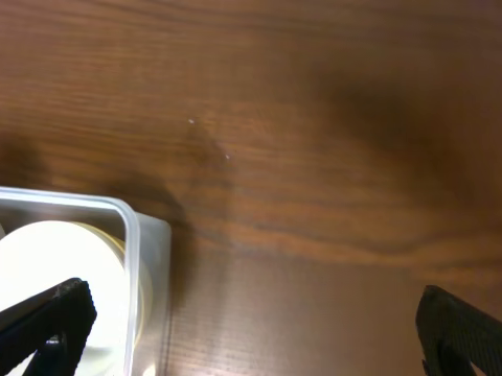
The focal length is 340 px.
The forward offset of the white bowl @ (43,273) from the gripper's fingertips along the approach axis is 11.1 centimeters.
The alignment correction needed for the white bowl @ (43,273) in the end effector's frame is 14.1 centimeters left and 7.7 centimeters down.
